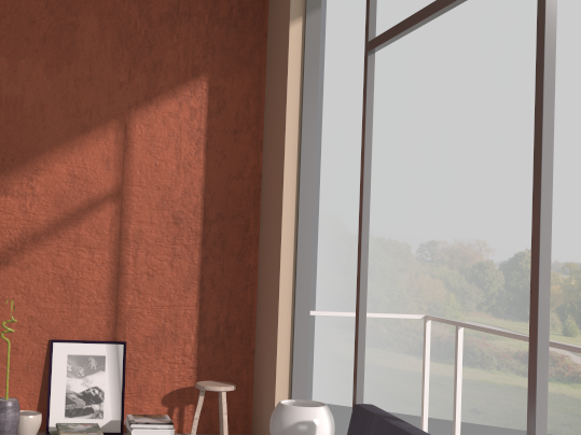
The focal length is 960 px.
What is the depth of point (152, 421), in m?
5.457
